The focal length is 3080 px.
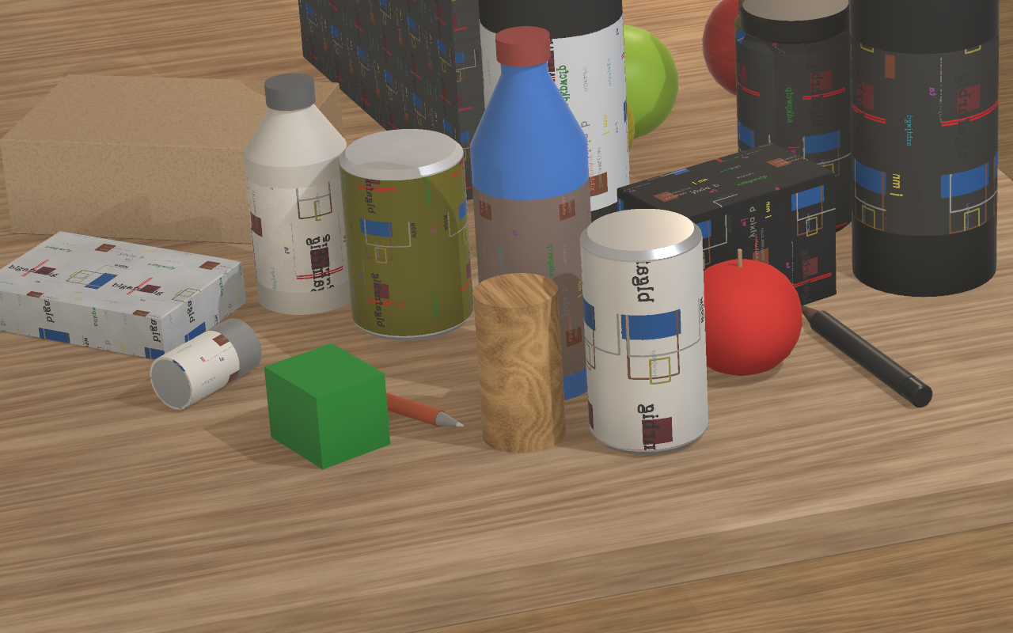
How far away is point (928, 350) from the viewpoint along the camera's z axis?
70.48 inches

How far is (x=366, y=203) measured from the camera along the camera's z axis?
180.8 centimetres

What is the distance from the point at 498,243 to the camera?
67.75 inches

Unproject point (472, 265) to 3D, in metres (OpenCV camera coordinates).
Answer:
(-0.022, -0.032, 1.940)

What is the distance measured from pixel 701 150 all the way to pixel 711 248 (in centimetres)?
30.3

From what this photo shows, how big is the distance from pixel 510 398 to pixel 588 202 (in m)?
0.125

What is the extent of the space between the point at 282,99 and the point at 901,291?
38.9cm

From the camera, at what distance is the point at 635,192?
182.1 centimetres

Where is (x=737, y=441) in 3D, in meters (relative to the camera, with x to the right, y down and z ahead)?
(0.127, 0.069, 1.698)

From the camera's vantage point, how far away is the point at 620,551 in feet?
5.245

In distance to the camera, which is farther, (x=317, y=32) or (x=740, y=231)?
(x=317, y=32)

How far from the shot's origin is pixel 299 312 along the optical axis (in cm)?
188.5

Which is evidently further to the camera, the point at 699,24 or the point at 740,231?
the point at 699,24

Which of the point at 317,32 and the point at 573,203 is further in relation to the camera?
the point at 317,32

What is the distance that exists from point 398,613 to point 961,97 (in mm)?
484

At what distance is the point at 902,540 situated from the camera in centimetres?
164.2

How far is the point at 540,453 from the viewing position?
1.698 metres
